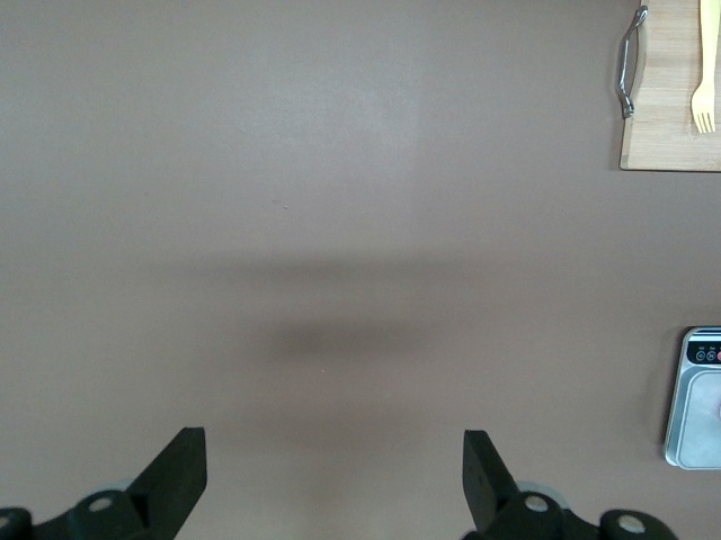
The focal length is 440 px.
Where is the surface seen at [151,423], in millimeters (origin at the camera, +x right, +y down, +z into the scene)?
(-278, 195, 568)

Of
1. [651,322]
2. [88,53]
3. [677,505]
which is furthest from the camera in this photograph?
[677,505]

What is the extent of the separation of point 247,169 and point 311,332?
0.21 m

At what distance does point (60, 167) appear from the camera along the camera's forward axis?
0.49m

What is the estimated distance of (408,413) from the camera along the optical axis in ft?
1.92

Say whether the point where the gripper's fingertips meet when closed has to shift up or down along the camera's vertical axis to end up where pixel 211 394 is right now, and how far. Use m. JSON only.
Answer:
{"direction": "down", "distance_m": 0.093}

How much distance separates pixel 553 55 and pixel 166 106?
44.3 centimetres

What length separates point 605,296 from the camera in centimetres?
56.2

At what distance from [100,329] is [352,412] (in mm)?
334

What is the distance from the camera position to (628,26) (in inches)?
19.38

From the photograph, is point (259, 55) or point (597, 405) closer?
point (259, 55)

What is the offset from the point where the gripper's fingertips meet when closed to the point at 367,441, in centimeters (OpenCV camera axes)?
(1.5, 16.4, 42.5)

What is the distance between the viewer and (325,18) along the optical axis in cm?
47.5

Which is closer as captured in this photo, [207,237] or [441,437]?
[207,237]

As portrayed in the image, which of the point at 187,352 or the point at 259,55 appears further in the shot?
the point at 187,352

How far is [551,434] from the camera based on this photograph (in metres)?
0.60

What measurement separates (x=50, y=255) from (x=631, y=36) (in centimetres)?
72.3

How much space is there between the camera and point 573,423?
0.60m

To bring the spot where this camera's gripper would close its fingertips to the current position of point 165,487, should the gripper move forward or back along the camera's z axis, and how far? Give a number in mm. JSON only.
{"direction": "back", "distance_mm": 45}

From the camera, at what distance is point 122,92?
1.578ft

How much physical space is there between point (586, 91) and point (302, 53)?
0.33 m

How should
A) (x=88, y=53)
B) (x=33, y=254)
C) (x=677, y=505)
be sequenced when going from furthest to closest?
1. (x=677, y=505)
2. (x=33, y=254)
3. (x=88, y=53)

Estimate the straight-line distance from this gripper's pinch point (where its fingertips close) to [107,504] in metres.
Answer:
0.08

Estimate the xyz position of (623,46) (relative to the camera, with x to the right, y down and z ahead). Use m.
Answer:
(0.297, -0.262, 0.495)

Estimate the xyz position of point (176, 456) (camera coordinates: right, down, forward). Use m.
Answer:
(-0.056, 0.054, 0.129)

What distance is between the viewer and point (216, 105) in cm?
48.9

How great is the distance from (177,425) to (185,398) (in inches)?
1.62
